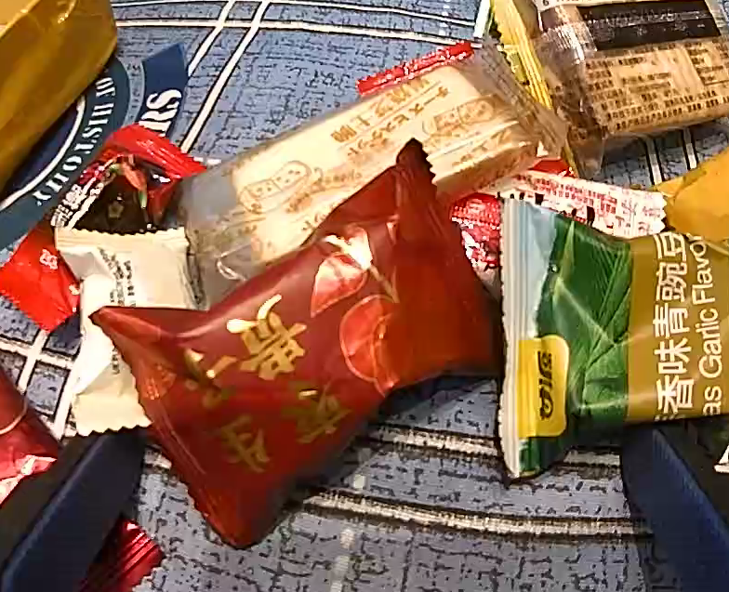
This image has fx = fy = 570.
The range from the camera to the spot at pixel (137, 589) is 96 mm.
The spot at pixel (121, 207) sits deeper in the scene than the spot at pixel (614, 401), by 37 mm.
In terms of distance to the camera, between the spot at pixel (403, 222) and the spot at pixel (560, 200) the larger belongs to the spot at pixel (560, 200).
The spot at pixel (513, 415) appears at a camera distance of 102 mm.
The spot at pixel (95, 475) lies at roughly 91 mm from the camera.
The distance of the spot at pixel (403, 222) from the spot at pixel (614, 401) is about 50 mm.
